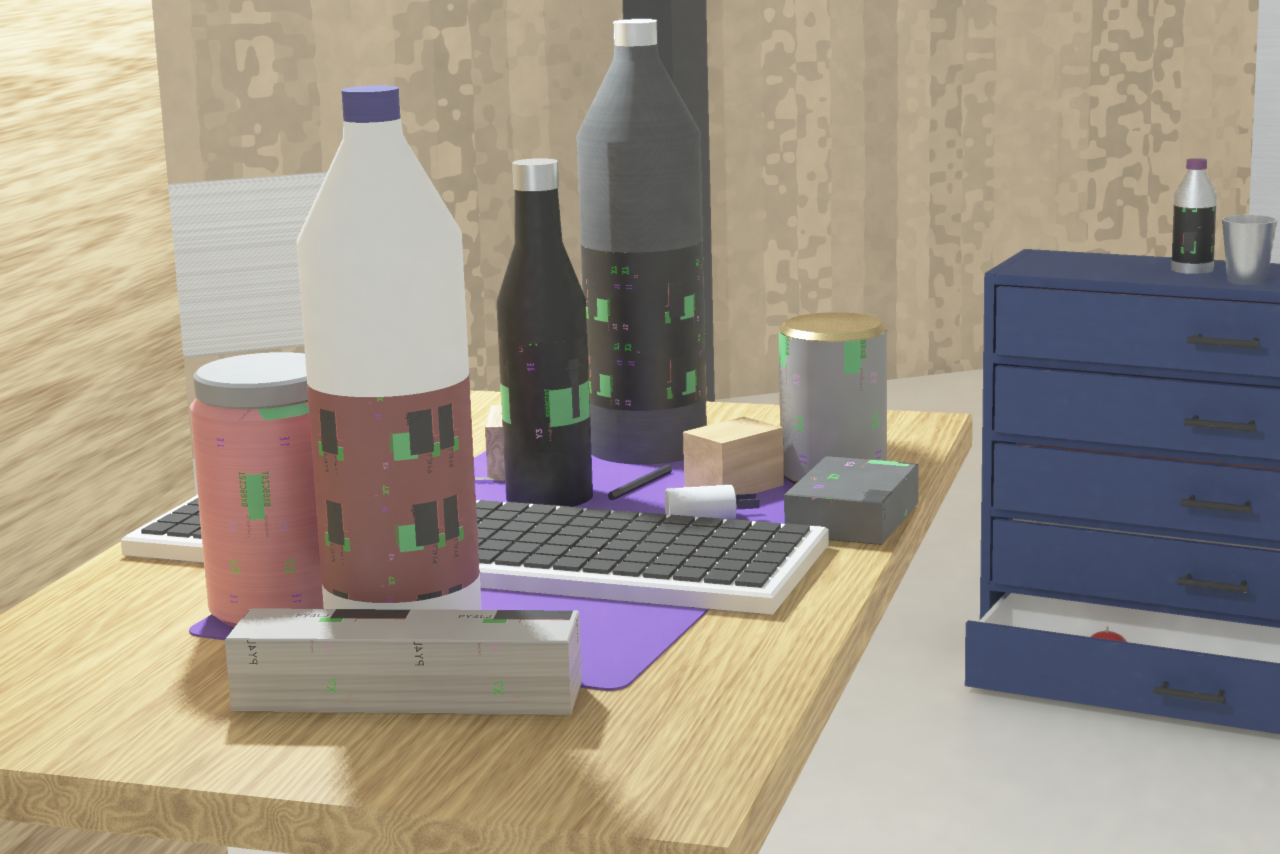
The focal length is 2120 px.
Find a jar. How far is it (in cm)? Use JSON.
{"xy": [256, 485], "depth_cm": 119.1}
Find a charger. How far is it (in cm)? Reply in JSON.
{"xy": [708, 501], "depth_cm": 138.3}
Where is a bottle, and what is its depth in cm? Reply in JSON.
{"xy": [388, 375], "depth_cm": 111.0}
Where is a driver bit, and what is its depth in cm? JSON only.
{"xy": [639, 482], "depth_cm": 146.8}
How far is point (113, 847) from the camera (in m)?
1.766
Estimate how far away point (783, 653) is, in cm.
116.8
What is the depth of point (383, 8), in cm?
455.7
